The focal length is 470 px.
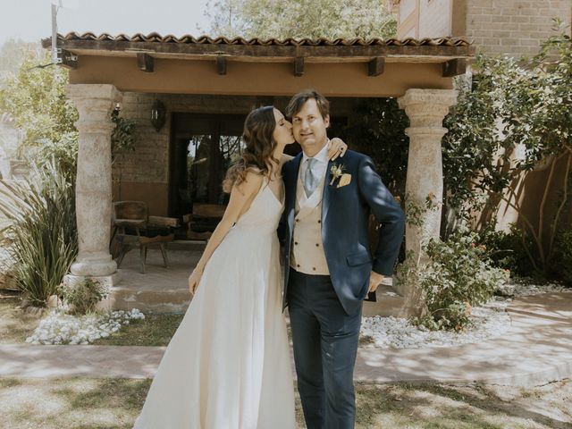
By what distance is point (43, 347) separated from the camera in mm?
4500

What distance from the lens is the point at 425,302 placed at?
218 inches

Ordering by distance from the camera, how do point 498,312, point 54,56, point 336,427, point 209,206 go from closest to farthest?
point 336,427 → point 54,56 → point 498,312 → point 209,206

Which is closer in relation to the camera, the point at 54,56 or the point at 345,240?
the point at 345,240

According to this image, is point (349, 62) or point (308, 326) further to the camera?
point (349, 62)

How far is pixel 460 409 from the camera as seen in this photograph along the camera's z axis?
3.42m

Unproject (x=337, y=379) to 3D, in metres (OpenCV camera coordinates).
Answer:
(0.24, 0.77, 2.22)

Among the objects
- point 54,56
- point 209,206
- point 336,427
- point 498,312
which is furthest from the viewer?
point 209,206

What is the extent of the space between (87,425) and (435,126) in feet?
15.0

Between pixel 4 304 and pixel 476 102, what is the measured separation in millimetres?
7103

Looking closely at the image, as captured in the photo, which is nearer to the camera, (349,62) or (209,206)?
(349,62)

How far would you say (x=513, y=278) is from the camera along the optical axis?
316 inches

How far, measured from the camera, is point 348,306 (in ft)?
7.31

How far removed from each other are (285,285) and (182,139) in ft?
25.1

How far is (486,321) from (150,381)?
4.01m

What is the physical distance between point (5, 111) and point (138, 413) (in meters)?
15.8

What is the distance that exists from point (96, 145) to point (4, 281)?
8.24ft

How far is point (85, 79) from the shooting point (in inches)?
221

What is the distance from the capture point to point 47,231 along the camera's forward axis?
5.86 m

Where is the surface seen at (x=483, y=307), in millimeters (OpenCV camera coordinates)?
(2639, 1239, 6336)

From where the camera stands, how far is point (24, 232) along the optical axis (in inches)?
233

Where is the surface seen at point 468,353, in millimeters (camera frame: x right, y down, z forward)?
(1768, 1345, 4578)

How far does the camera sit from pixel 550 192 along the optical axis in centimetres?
855
